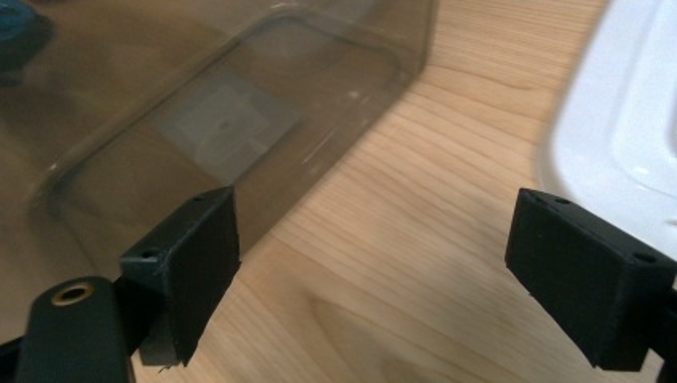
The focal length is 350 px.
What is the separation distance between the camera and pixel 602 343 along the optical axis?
63 millimetres

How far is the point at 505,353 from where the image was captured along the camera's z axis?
10.1 centimetres

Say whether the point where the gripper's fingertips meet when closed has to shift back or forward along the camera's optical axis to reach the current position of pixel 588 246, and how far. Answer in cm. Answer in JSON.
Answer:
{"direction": "back", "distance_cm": 4.6}

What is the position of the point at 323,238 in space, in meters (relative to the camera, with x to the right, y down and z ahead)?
(-0.006, 0.018, 0.133)

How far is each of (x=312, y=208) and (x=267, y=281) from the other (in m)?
0.03

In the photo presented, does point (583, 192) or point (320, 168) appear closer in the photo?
point (583, 192)

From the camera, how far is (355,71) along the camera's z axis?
182mm

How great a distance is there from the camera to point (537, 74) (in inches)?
6.19

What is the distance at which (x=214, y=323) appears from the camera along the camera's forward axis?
4.81 inches

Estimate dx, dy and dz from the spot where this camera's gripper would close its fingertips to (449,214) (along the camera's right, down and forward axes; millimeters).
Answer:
(32, 2, 16)

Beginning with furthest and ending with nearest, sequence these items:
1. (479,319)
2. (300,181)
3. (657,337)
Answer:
(300,181) > (479,319) > (657,337)

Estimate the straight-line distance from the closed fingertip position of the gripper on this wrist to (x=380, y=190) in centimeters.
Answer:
2.9

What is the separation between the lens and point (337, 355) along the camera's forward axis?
4.30 inches

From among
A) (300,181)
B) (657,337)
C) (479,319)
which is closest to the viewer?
(657,337)

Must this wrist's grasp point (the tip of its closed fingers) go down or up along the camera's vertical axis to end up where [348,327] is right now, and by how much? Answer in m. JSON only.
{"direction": "down", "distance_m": 0.038}

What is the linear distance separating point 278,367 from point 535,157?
0.12m

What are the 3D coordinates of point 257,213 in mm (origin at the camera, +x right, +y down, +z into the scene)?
(-33, 9, 143)

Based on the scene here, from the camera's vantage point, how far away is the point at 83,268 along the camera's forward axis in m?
0.14

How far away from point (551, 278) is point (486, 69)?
0.12 metres

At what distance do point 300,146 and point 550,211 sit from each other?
109 millimetres

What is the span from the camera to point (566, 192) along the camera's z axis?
115 mm

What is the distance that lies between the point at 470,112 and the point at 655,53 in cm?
8.4

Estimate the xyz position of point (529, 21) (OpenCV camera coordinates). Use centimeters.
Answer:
(9.9, -8.8, 17.8)

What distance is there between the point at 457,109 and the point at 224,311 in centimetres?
12.7

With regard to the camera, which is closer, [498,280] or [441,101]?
[498,280]

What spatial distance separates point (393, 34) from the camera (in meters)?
0.19

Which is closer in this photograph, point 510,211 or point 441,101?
point 510,211
